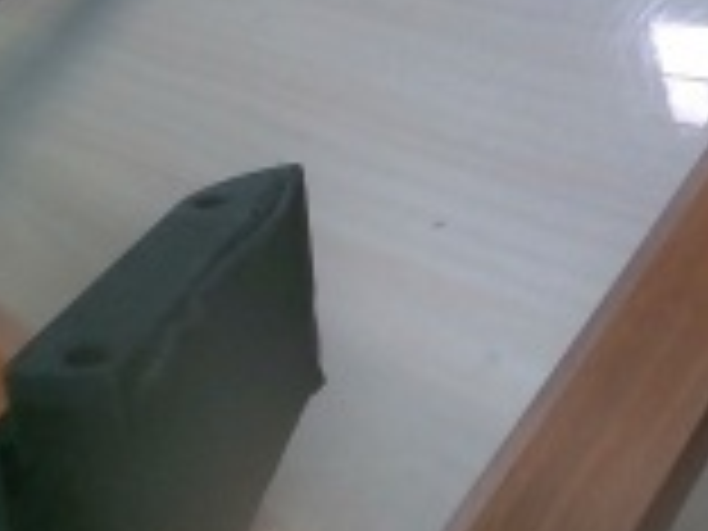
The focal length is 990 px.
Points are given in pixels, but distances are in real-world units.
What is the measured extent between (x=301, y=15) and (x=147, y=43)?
53mm

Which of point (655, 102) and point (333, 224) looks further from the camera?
point (333, 224)

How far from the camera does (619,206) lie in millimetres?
177

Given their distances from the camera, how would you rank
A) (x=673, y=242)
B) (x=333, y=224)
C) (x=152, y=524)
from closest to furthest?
1. (x=152, y=524)
2. (x=673, y=242)
3. (x=333, y=224)

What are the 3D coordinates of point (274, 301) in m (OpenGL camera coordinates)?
(-0.006, -0.003, -0.091)

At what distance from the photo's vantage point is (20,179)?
28.4cm

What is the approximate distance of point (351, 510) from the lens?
7.00 inches

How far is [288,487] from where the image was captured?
188mm

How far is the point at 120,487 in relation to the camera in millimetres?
73

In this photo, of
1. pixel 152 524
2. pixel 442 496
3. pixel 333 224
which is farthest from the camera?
pixel 333 224

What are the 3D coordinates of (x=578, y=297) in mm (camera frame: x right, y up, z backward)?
(40, -6, -173)

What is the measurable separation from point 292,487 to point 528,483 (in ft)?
0.287

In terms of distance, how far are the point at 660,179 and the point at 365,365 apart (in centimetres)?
6.5

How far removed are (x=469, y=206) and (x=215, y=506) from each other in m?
0.122

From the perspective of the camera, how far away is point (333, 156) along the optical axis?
226 mm

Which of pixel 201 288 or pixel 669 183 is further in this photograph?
pixel 669 183

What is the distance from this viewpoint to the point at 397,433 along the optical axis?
0.181m

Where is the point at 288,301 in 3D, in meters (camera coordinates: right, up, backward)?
(-0.005, -0.003, -0.094)

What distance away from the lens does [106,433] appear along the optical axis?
71mm

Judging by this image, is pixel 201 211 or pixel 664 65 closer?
pixel 201 211

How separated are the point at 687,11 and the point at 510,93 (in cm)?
4.1

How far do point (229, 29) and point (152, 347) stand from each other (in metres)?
0.210

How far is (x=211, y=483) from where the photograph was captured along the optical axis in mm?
83
